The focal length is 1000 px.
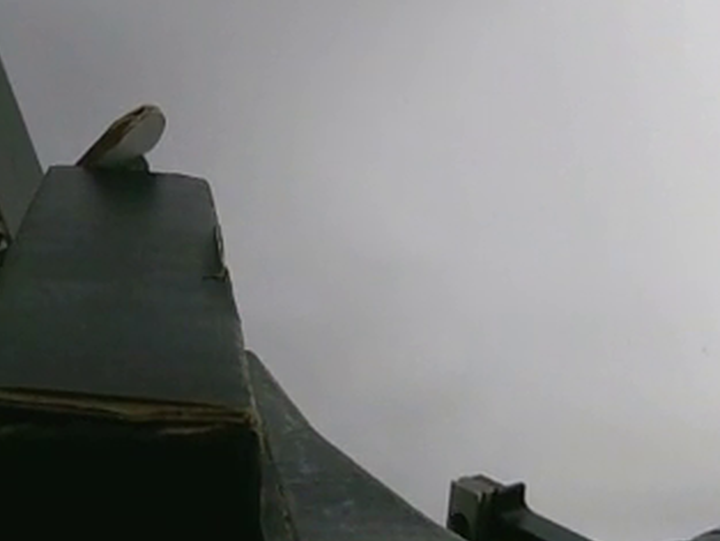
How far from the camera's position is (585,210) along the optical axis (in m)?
0.804

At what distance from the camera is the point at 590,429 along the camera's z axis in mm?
865

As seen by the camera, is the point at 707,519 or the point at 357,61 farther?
the point at 707,519

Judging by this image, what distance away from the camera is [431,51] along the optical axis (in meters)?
0.757

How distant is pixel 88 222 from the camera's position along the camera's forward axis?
0.136 m

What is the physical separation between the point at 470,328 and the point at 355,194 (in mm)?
145

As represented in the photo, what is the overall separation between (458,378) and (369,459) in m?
0.104

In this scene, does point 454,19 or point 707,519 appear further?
point 707,519

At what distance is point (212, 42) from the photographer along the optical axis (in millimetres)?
744

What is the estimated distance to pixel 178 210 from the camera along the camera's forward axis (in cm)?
14.5

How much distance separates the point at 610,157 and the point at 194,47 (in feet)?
1.068

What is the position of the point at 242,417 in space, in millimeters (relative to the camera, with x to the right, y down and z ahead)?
(-12, 14, 97)

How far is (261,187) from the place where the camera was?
782 mm

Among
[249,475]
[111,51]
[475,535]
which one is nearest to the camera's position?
[249,475]

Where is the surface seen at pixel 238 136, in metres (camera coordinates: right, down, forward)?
(-0.096, -0.104, 0.768)

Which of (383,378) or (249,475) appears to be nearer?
(249,475)

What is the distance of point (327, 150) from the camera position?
2.547ft

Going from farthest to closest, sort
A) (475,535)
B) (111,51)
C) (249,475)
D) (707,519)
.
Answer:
(707,519), (111,51), (475,535), (249,475)

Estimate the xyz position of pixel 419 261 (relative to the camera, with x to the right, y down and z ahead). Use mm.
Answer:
(43, -8, 809)

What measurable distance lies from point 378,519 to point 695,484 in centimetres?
85.7

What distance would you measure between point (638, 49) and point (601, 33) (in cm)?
3.0

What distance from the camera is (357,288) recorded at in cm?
81.5

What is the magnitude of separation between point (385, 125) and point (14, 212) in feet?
0.967
